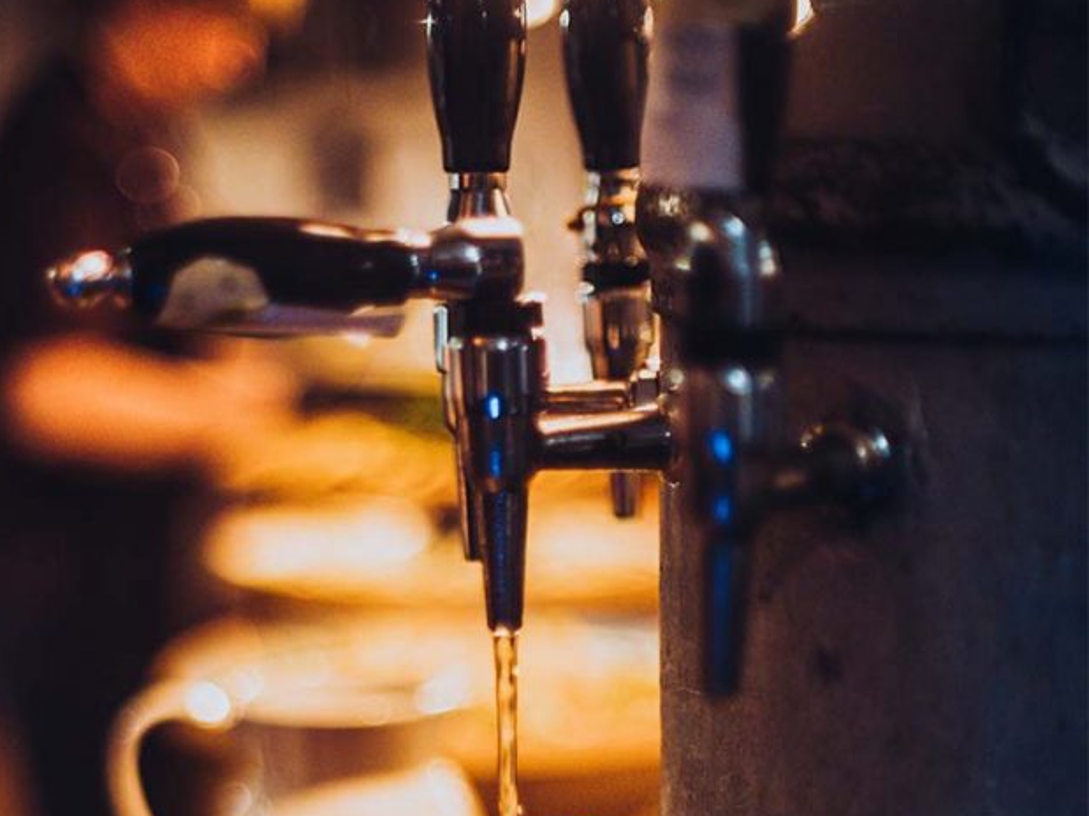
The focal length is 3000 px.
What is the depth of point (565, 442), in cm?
107.0
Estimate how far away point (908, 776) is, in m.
1.03
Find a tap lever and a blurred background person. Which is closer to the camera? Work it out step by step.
Tap lever: pixel (257, 276), depth ≈ 103.9 cm
Blurred background person: pixel (104, 394), depth ≈ 279.4 cm
Comparison: 103.9 < 279.4
Closer: tap lever
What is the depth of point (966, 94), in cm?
99.6
